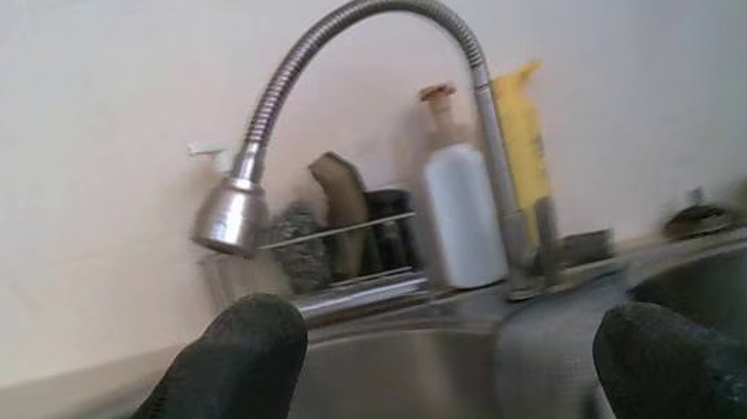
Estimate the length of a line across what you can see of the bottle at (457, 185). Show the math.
Actual size ≈ 19.1 cm
Endpoints: (437, 86), (478, 286)
Size in the image = √((478 - 437)² + (286 - 86)²) = 204 px
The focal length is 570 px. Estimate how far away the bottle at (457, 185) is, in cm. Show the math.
Distance = focal length · actual size / size in the image = 570 · 19.1 / 204 = 53.4 cm
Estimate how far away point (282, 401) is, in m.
0.092
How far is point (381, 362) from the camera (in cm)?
50.4
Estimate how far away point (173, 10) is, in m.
0.563
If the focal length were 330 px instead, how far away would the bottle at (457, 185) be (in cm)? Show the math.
Distance = focal length · actual size / size in the image = 330 · 19.1 / 204 = 30.9 cm
